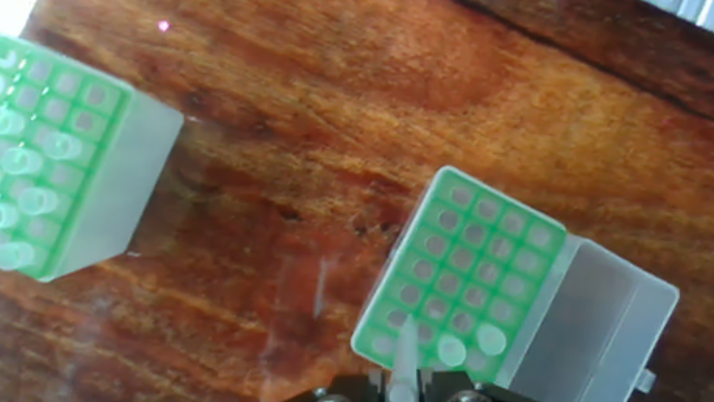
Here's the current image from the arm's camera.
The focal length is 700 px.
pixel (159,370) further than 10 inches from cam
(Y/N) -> Y.
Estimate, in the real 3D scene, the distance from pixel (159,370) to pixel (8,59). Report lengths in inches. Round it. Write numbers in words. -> Ten inches.
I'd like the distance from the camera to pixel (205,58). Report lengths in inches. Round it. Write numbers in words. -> Twenty-two inches.
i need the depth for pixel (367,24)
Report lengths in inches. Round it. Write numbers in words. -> Twenty-two inches.
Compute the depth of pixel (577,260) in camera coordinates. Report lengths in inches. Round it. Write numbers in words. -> Twenty inches.
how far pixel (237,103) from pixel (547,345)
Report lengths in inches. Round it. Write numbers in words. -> Twelve inches.
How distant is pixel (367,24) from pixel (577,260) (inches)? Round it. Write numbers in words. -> Ten inches.
